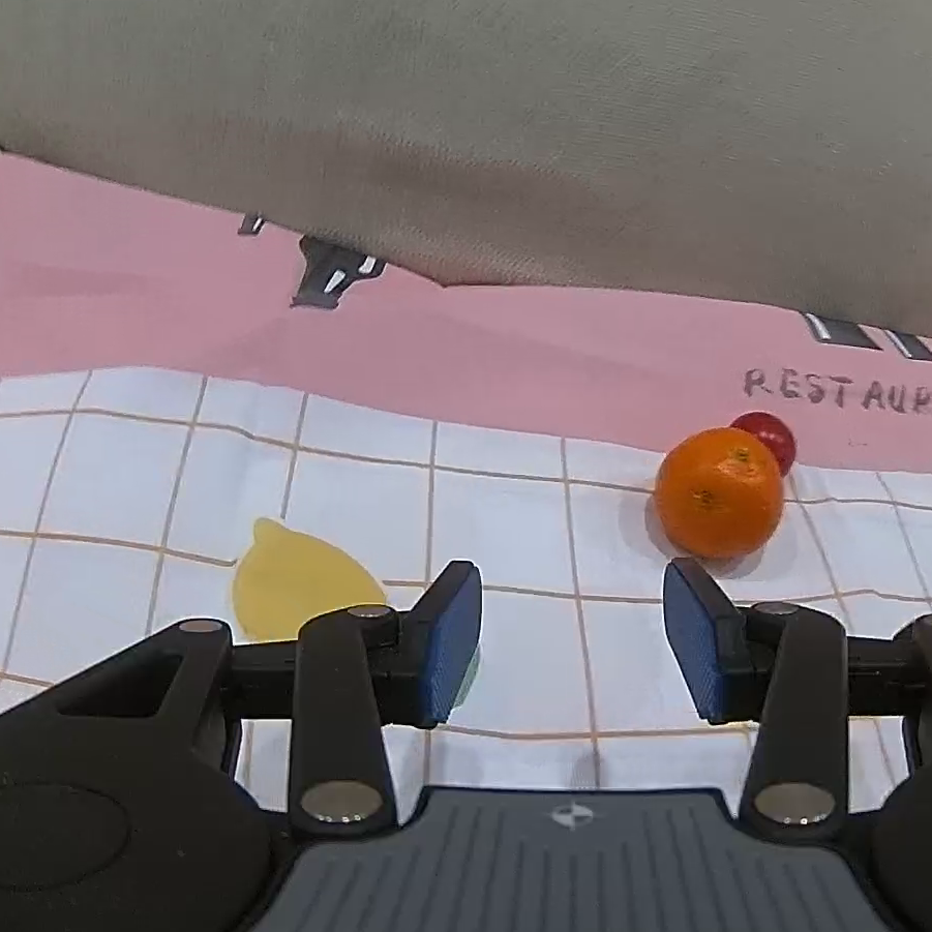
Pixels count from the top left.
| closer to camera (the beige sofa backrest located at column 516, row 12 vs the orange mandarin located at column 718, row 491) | orange mandarin |
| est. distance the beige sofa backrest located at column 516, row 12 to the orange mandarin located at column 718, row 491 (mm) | 235 |
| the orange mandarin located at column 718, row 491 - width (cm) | 5 |
